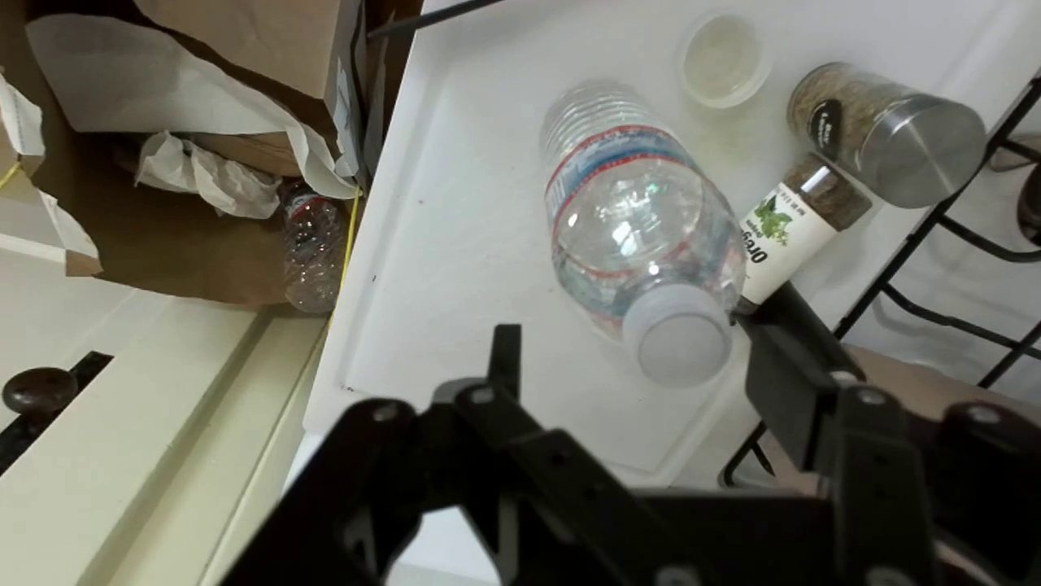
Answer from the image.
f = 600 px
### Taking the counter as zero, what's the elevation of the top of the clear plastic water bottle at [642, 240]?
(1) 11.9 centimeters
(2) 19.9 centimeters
2

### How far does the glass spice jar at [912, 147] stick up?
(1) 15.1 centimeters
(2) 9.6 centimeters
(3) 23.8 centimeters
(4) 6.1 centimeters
2

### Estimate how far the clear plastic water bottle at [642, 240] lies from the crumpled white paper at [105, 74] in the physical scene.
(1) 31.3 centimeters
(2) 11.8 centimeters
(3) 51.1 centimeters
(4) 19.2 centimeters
3

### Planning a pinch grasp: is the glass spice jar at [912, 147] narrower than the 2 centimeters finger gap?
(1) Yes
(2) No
2

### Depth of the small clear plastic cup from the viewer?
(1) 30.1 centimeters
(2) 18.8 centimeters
1

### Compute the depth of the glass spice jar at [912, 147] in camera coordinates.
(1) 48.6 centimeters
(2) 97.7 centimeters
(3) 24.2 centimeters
3

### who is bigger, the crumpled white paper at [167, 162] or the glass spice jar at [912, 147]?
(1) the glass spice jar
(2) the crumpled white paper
2

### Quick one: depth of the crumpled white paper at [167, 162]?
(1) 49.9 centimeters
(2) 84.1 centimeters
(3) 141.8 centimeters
1

